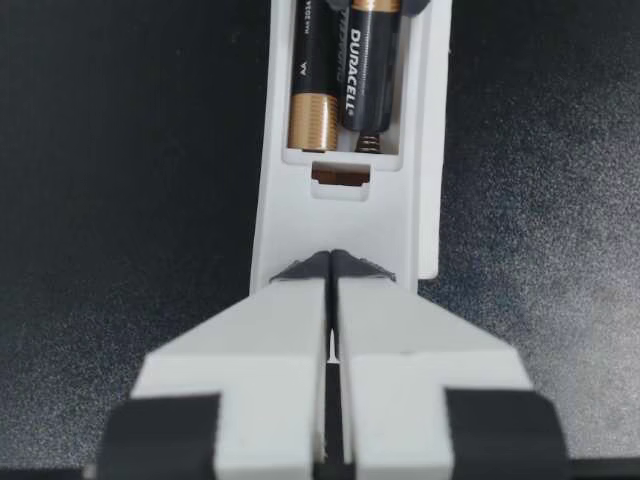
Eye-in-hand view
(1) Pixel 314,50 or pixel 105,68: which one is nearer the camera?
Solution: Pixel 314,50 is in front.
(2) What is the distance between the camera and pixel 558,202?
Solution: Somewhere near 19.0 cm.
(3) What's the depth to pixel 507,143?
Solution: I'd say 19.1 cm.
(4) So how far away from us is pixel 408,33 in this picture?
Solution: It's about 17.3 cm away.
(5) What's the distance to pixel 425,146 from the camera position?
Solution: Pixel 425,146 sits about 18.5 cm away.
